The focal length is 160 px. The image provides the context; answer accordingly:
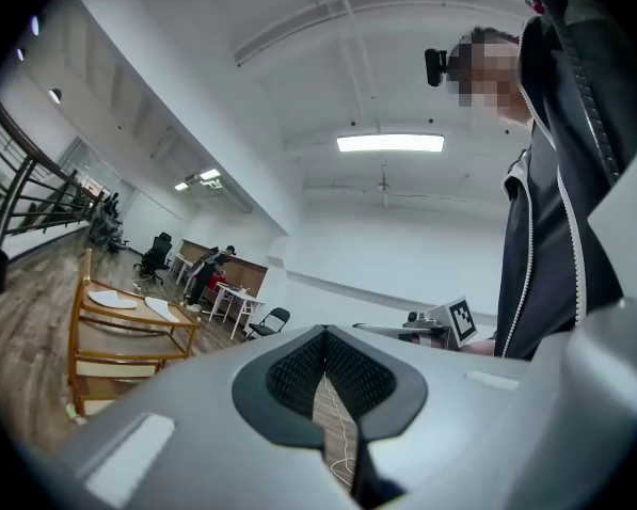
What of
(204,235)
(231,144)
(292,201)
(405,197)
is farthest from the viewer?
(204,235)

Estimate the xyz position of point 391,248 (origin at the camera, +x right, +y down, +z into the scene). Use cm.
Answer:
(120.0, -11.0, 252.2)

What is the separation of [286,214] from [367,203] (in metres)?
1.580

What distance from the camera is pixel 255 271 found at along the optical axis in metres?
3.525

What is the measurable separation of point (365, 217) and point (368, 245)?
1.984 feet

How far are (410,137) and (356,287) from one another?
7.027 ft

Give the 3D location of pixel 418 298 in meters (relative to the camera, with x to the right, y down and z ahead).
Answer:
(1.473, 0.651, 2.112)

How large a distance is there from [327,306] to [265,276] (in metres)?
1.392

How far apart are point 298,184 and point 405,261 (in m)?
2.470

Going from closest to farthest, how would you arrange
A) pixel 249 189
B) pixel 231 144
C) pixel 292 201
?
1. pixel 231 144
2. pixel 249 189
3. pixel 292 201

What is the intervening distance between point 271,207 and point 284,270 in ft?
4.006

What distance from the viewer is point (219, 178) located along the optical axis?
3.322 metres

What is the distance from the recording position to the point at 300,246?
312.4 cm

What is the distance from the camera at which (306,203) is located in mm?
3429

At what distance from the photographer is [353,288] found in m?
2.535

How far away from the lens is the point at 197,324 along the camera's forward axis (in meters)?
0.805

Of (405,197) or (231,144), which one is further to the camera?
(405,197)

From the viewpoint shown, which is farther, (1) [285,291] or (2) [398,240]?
(1) [285,291]

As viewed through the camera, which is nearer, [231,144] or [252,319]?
[231,144]

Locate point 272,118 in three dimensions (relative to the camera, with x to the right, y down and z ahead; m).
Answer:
(-0.757, -2.199, 2.070)

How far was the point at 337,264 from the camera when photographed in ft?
8.981

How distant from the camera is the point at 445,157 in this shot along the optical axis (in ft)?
5.618

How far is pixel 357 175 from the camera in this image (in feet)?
8.598
